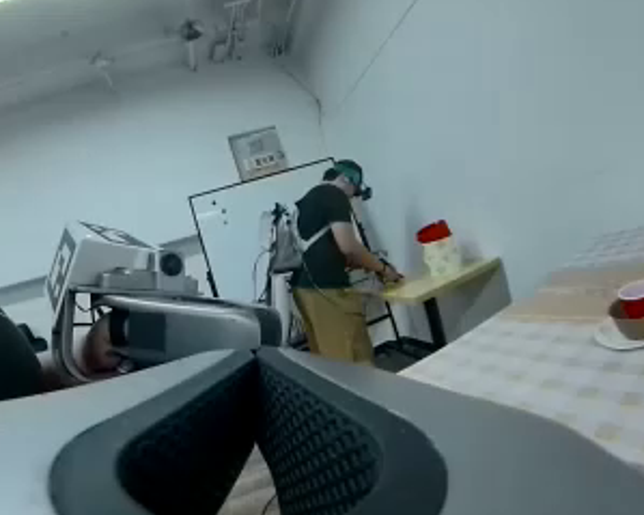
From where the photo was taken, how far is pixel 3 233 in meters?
2.016

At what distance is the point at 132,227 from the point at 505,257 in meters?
2.702

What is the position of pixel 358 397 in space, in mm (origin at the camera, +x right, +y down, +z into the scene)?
(10, 36, 83)

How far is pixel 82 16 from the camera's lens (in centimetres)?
163.4

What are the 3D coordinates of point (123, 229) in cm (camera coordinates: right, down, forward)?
(-166.3, -19.0, 240.6)

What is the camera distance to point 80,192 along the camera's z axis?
2.275m

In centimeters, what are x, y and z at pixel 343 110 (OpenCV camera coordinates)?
(22.1, -125.5, 264.5)

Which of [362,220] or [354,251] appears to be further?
[362,220]

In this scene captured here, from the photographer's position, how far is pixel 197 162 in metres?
2.628

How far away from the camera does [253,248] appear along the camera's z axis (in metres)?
2.463

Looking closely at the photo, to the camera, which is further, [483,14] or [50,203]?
[50,203]

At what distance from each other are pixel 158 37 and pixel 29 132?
5.116ft

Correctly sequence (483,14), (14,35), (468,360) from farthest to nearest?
1. (14,35)
2. (483,14)
3. (468,360)

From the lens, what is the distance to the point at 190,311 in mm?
145

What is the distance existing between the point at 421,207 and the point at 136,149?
2417 mm

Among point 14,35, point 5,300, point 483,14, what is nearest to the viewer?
point 483,14

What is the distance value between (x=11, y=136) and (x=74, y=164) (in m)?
0.784

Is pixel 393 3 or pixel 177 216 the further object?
pixel 177 216

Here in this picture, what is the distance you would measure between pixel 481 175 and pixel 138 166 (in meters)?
2.610

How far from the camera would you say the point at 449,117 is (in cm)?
171.0

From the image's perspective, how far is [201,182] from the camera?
2.637 meters

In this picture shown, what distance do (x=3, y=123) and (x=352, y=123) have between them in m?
3.365

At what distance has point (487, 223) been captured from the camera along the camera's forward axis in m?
1.785
